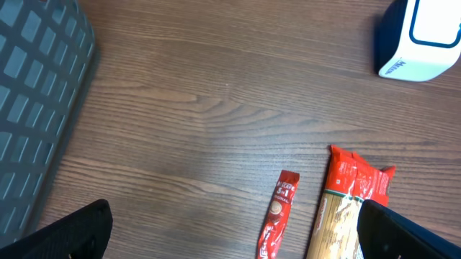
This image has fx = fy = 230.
### For alignment with the scanner seen at <422, 39>, is a rightward move of the end effector required?
yes

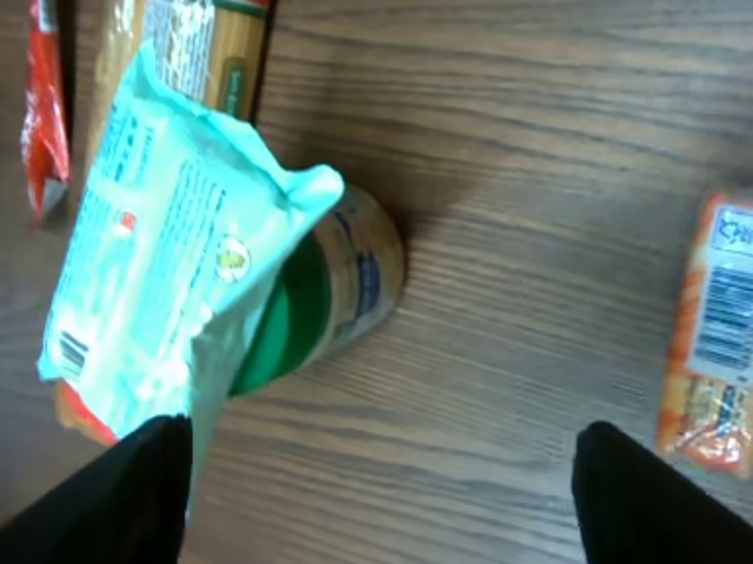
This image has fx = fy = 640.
### For alignment with the teal packet seen at <166, 240>, is a rightward move of the end effector required?
no

